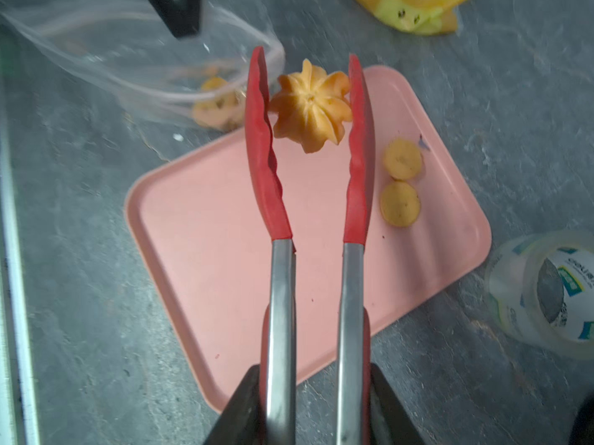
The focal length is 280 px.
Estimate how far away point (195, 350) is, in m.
0.247
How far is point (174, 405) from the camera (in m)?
0.245
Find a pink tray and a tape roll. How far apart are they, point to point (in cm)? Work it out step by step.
Pink tray: pixel (194, 221), depth ≈ 26.7 cm
Tape roll: pixel (579, 333), depth ≈ 25.2 cm
Difference in the image plane ≈ 36.4 cm
Depth difference = 26.7 − 25.2 = 1.5 cm
Distance = √(difference in the image plane² + depth difference²) = √(36.4² + 1.5²) = 36.4 cm
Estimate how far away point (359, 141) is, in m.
0.107
